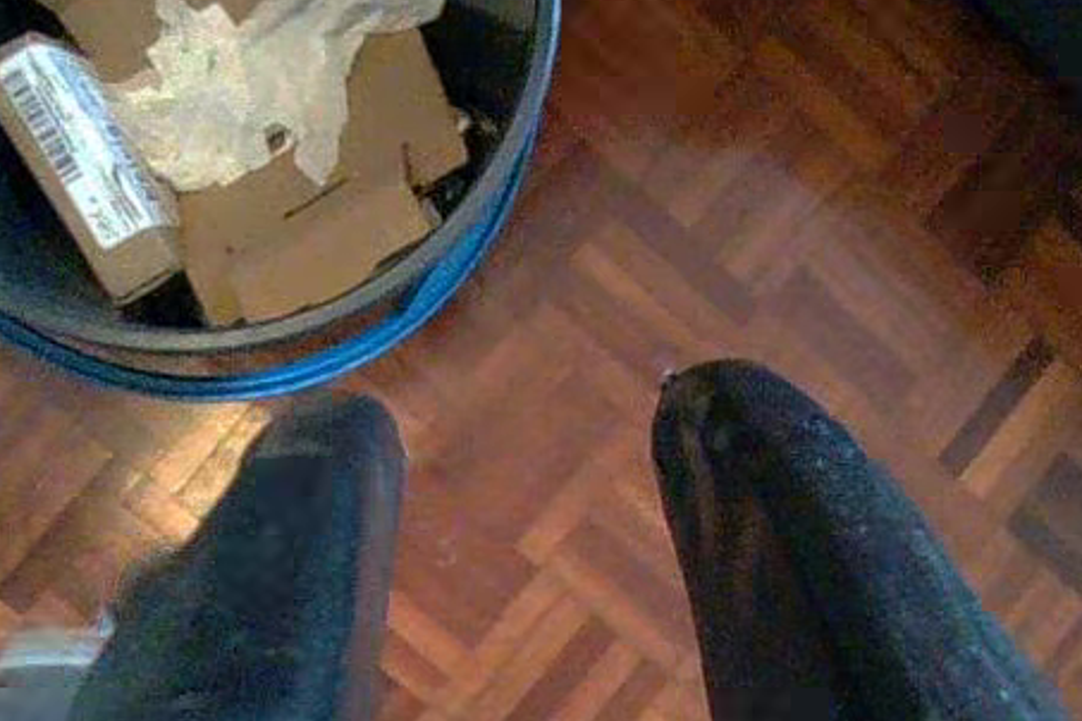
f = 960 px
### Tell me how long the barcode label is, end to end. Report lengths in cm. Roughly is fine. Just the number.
10

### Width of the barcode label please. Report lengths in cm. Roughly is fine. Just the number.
3

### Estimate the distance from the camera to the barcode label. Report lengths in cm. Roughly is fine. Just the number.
44

